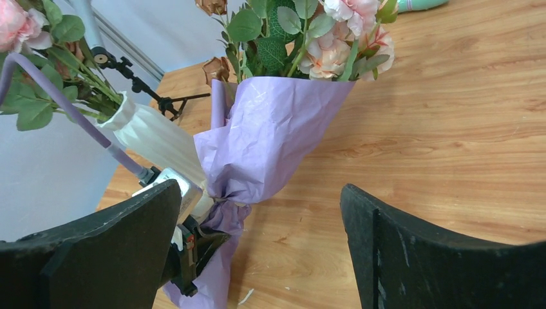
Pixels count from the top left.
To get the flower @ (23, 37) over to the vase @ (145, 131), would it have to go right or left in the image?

right

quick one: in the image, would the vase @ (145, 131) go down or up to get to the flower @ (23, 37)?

up

